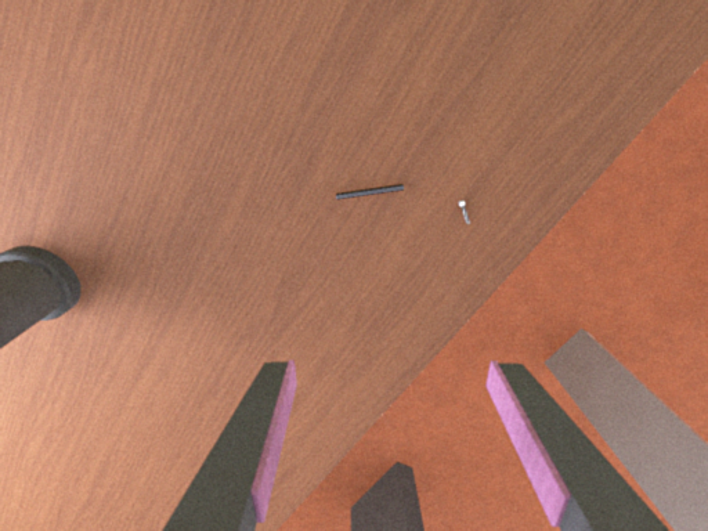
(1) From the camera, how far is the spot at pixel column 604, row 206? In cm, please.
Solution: 136.3
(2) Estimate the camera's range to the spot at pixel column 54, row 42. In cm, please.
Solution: 30.4
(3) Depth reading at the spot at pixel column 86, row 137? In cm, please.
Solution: 33.8
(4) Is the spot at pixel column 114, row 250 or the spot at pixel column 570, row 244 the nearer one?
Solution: spot at pixel column 114, row 250
